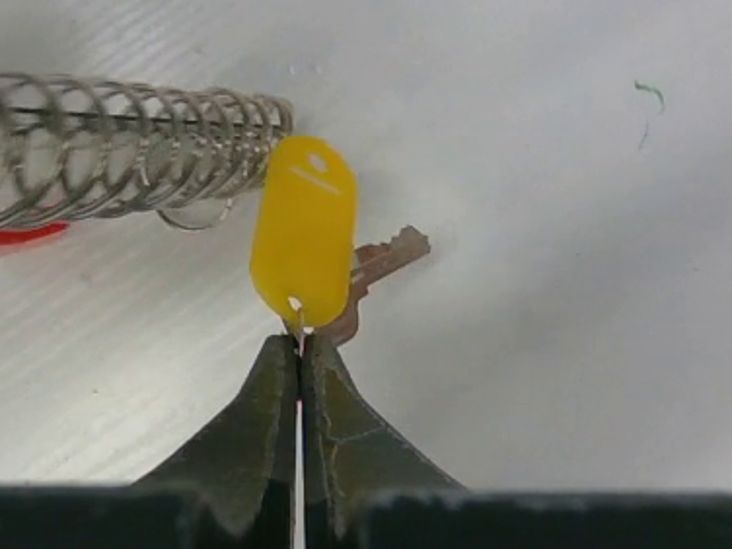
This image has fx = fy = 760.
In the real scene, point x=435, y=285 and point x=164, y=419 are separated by 3.2 in, point to point.
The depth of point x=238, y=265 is 7.9 in.
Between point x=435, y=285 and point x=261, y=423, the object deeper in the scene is point x=435, y=285.
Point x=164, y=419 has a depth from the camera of 8.0 in.
